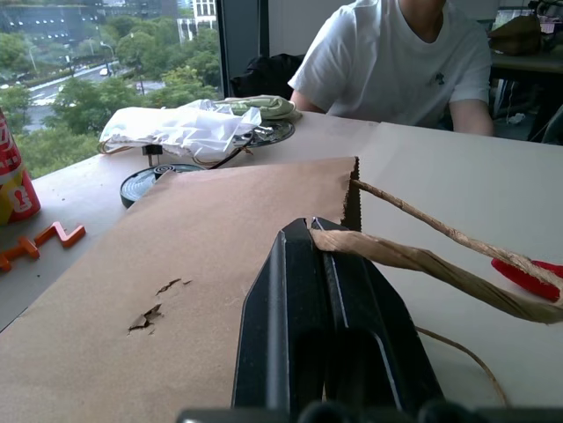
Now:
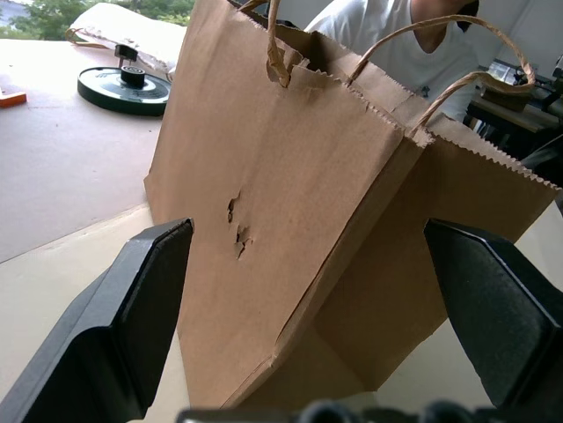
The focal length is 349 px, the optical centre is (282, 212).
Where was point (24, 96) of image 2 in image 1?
[82, 229]
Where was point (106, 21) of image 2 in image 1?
[128, 125]
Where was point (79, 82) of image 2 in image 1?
[123, 197]
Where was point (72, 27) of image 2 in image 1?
[101, 140]
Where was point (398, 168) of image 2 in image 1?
moved
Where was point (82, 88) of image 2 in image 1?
[126, 202]
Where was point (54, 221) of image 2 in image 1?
hidden
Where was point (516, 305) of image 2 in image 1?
on the gripper
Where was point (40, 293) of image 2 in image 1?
out of view
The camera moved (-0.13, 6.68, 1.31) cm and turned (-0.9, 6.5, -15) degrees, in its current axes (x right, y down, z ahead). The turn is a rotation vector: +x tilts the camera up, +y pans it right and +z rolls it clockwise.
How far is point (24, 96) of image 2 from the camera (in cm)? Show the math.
Match in image 1: (82, 229)
Lens distortion: too large to triangulate
Depth ~ 34.6 cm
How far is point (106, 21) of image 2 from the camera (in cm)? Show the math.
Match in image 1: (128, 125)
Lens distortion: small
Without the rotation = (128, 125) rotated by (0.9, -6.5, 15) degrees = (109, 70)
Shift in y = 70 - 21 = 49 px
Pixels from centre = 70 - 212 = -142 px
Depth = (focal length * move down - pixels from centre * move ahead) / shift = (349 * 6.68 - (-142) * 1.31) / 49 = (2331.32 - (-186.02)) / 49 = 2517.34 / 49 = 51.4 cm
